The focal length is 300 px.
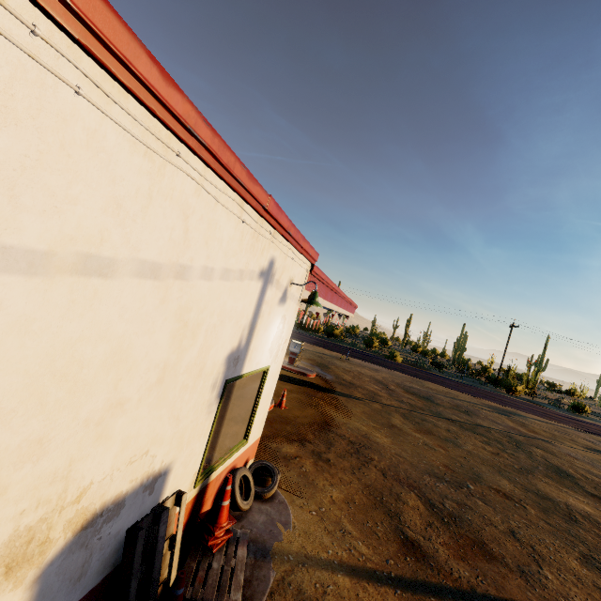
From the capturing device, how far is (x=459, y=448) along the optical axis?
1221 cm

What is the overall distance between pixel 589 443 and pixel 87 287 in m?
27.7

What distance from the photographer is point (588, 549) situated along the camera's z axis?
736 centimetres

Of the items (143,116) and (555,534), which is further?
(555,534)

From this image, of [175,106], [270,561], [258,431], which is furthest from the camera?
[258,431]

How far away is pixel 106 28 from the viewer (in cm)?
155

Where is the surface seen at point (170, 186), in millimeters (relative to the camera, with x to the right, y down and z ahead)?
(-1014, -890, 2344)

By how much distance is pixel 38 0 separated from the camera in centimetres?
130

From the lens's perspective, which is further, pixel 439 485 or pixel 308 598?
pixel 439 485

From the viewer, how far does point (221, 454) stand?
4.98 metres

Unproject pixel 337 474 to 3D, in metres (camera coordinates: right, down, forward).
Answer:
(0.93, 4.37, 7.54)

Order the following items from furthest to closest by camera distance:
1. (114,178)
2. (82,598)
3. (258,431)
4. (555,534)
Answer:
(555,534)
(258,431)
(82,598)
(114,178)

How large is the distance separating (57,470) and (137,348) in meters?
0.94

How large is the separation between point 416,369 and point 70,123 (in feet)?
115

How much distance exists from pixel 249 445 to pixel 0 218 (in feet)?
19.0

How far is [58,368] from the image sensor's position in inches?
75.0

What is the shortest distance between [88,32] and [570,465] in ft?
64.8

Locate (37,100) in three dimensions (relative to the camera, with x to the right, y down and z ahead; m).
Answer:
(-1.26, -0.96, 1.44)

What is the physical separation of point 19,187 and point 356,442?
10.4 metres

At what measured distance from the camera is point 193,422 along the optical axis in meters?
3.72

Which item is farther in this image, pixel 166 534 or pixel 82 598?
pixel 166 534

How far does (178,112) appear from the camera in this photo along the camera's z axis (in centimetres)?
212

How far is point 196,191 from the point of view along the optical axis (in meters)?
2.63
